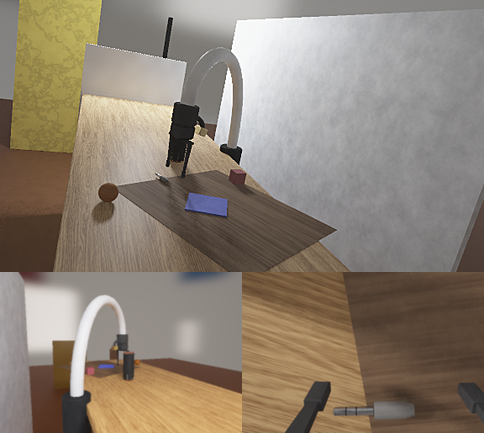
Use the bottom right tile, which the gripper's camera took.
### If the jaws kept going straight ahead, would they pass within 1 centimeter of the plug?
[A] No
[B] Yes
[A]

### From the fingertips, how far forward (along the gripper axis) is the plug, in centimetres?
1.5 centimeters

